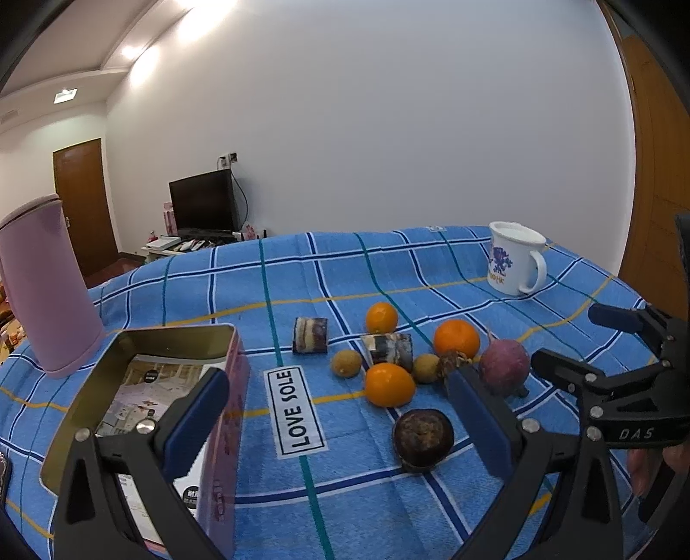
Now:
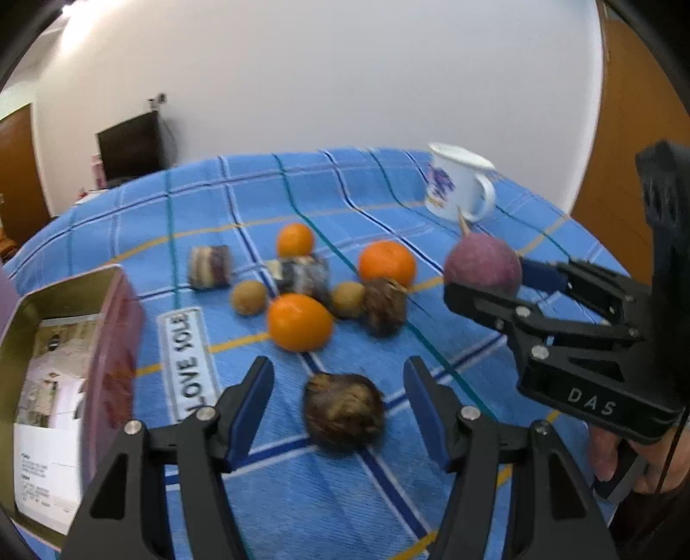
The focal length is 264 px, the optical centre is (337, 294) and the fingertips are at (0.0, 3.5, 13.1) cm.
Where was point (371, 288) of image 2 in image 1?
[444, 359]
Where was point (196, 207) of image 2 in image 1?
[289, 278]
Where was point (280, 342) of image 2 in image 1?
[373, 399]
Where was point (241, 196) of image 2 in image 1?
[329, 271]
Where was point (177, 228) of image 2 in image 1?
[273, 296]
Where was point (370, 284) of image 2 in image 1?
[444, 356]
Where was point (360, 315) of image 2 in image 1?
[435, 380]
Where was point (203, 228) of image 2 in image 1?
[298, 298]
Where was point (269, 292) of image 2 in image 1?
[362, 359]
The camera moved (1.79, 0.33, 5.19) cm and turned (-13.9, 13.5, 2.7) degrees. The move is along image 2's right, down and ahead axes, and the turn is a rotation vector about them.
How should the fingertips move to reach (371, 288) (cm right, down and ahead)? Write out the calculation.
Same point in image 1: (444, 359)
Lens distortion: small
With the camera's turn undone = (444, 359) rotated by (13.9, -13.5, -2.7) degrees = (376, 288)
Disparity in x = 376 - 371 = 5 px, too small to triangulate
Depth ≈ 17.0 cm
Right of the camera = (x - centre x) × depth / focal length = (371 - 337) × 17.0 / 264 = 2.2 cm
Down from the camera = (y - centre y) × depth / focal length = (288 - 294) × 17.0 / 264 = -0.4 cm
From the fingertips = (right, down, depth) - fingertips = (2.2, -0.4, 17.0) - (0.0, 3.5, 13.1) = (2.2, -3.9, 3.9) cm
Would the fingertips close on that exact spot? no
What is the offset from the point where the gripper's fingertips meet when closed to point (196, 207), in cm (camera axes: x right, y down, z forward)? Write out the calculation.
Same point in image 1: (289, 278)
Lens distortion: too large to triangulate
Depth ≈ 27.2 cm
Right of the camera ≈ -17.1 cm
Down from the camera ≈ -10.6 cm
From the fingertips = (right, down, depth) - fingertips = (-17.1, -10.6, 27.2) - (0.0, 3.5, 13.1) = (-17.1, -14.1, 14.1) cm
Would the fingertips close on that exact spot? no
